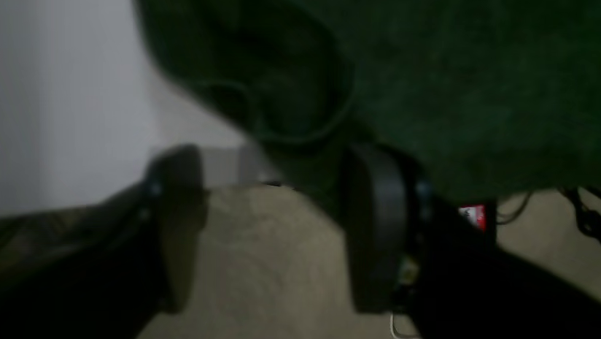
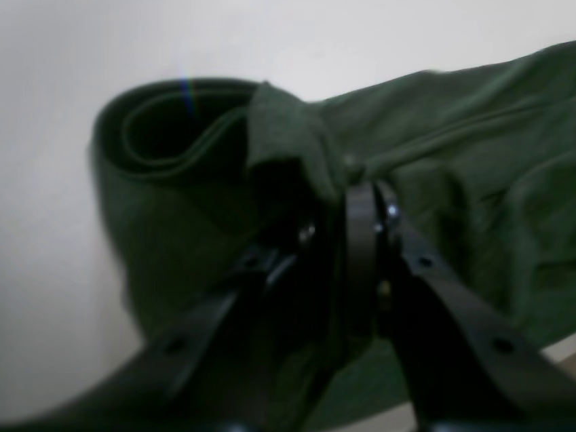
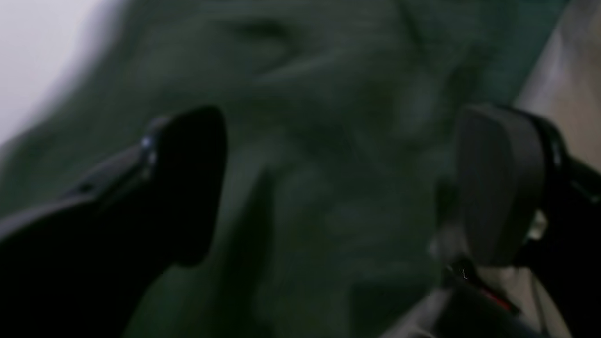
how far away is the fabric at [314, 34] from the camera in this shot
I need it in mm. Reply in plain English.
Looks like 162 mm.
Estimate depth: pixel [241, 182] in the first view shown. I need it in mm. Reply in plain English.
131 mm from the camera.
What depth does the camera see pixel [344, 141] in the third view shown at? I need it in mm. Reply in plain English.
The depth is 164 mm.
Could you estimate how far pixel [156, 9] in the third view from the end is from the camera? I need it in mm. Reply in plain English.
Looks like 108 mm.
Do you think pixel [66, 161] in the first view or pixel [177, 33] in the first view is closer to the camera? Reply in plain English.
Should be pixel [177, 33] in the first view.
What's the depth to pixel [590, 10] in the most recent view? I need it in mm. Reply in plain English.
It's about 143 mm away.
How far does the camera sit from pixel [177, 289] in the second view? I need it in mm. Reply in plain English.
About 183 mm from the camera.
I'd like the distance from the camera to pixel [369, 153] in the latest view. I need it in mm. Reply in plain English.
162 mm.
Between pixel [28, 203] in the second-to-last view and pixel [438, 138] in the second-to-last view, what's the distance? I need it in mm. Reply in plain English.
Roughly 215 mm.
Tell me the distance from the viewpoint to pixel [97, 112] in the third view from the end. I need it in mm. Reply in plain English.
About 125 mm.
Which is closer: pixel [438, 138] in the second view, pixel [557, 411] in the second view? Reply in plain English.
Pixel [557, 411] in the second view sits closer.
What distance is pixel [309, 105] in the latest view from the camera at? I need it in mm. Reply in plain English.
It's about 164 mm away.
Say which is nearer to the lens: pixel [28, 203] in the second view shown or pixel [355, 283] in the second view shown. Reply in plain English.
It's pixel [355, 283] in the second view shown.
